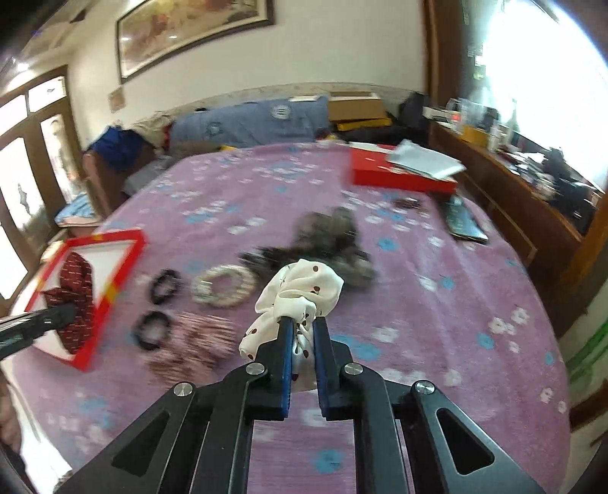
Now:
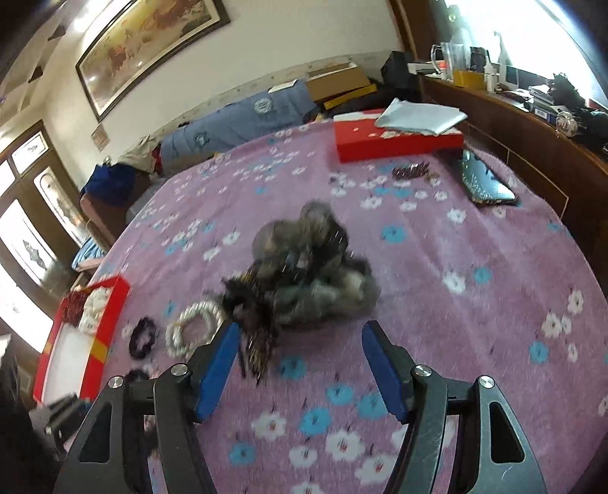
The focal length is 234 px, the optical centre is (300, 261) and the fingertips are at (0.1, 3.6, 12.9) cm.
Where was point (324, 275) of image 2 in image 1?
[342, 257]
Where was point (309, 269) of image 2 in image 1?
[333, 251]
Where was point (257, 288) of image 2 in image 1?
[294, 256]
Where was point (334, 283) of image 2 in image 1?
[348, 263]
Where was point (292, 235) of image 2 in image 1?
[324, 225]
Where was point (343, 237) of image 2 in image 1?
[356, 236]
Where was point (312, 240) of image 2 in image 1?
[337, 232]
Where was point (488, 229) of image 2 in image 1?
[458, 255]
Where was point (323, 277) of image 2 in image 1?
[341, 258]
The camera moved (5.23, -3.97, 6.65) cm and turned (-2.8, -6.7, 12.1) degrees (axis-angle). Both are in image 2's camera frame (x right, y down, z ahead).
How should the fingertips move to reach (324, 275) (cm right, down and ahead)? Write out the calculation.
Same point in image 1: (342, 257)
Lens distortion: small
Corrected for the turn = (342, 257) rotated by (2.8, 6.7, -12.1) degrees = (368, 233)
Shift in x = 368 - 324 = 44 px
Pixels from centre = 368 - 300 = 68 px
Depth = (focal length * move right - pixels from centre * move ahead) / shift = (234 * 5.23 - 68 * 6.65) / 44 = (1223.82 - 452.2) / 44 = 771.62 / 44 = 17.5 cm
Right of the camera = (x - centre x) * depth / focal length = (324 - 300) * 17.5 / 234 = 1.8 cm
Down from the camera = (y - centre y) * depth / focal length = (275 - 261) * 17.5 / 234 = 1.0 cm
From the fingertips = (right, down, depth) - fingertips = (1.8, 1.0, 17.5) - (0.1, 3.6, 12.9) = (1.7, -2.6, 4.6) cm
If I closed now, would that point be between the fingertips? no
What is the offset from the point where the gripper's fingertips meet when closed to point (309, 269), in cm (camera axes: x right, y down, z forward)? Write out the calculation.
Same point in image 1: (333, 251)
Lens distortion: small
Corrected for the turn = (333, 251) rotated by (2.8, 6.7, -12.1) degrees = (357, 229)
Shift in x = 357 - 309 = 48 px
Pixels from centre = 357 - 300 = 57 px
Depth = (focal length * move right - pixels from centre * move ahead) / shift = (234 * 5.23 - 57 * 6.65) / 48 = (1223.82 - 379.05) / 48 = 844.77 / 48 = 17.6 cm
Right of the camera = (x - centre x) * depth / focal length = (309 - 300) * 17.6 / 234 = 0.7 cm
Down from the camera = (y - centre y) * depth / focal length = (269 - 261) * 17.6 / 234 = 0.6 cm
From the fingertips = (right, down, depth) - fingertips = (0.7, 0.6, 17.6) - (0.1, 3.6, 12.9) = (0.6, -3.0, 4.7) cm
If I closed now, would that point be between the fingertips? no
